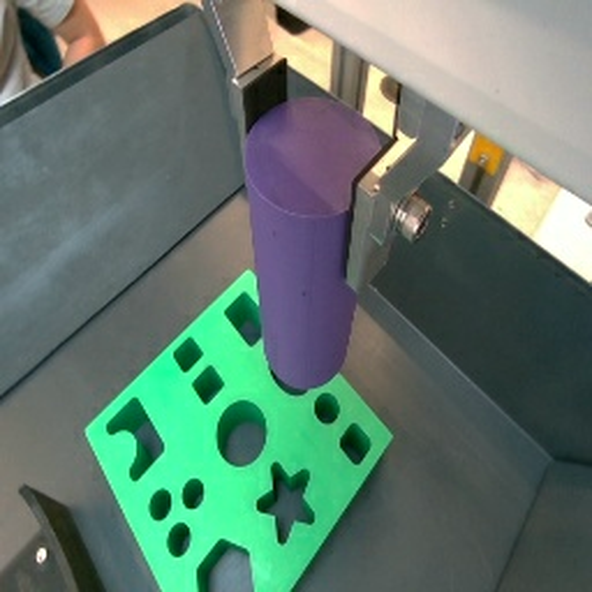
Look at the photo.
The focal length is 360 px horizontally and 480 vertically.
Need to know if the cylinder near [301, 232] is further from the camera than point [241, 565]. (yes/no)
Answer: No
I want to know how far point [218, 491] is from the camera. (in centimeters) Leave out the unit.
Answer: 35.1
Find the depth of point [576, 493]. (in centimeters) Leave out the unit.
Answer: 36.0
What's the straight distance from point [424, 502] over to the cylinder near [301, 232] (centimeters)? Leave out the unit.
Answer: 35.6
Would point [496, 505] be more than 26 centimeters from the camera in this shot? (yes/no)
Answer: Yes
